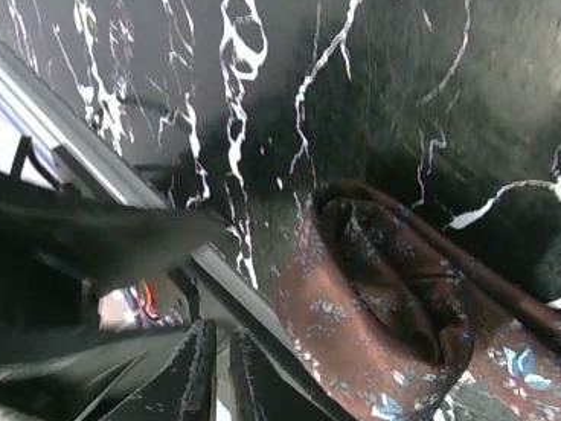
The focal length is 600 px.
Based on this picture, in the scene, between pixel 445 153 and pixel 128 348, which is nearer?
pixel 445 153

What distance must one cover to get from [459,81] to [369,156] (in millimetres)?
45

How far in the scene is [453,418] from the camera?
225 mm

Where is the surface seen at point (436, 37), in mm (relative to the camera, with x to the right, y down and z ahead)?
(39, -44, 160)

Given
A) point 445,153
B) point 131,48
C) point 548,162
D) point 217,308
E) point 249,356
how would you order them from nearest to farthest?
1. point 249,356
2. point 548,162
3. point 445,153
4. point 131,48
5. point 217,308

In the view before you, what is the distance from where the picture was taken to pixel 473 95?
159 millimetres

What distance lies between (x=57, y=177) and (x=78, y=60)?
165 millimetres

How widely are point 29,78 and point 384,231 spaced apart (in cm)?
38.4

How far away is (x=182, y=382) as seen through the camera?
0.339ft

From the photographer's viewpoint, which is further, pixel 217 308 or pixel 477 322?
pixel 217 308

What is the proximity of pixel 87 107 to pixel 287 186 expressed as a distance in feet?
0.677

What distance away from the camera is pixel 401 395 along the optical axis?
158 millimetres

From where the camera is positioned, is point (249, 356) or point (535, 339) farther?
point (535, 339)

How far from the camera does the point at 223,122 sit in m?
0.264

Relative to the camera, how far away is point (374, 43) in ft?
0.582

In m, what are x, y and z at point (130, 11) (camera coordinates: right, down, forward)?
(-0.072, -0.094, 0.286)

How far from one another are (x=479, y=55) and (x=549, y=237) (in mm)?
49

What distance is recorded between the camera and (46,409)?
21.9 cm

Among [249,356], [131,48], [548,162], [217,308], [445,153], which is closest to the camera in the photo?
[249,356]

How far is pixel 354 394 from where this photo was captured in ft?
0.549

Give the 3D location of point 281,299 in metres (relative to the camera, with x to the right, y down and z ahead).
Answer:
(0.000, 0.029, 0.193)

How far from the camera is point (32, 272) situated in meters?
0.252

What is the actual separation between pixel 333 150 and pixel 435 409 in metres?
0.093
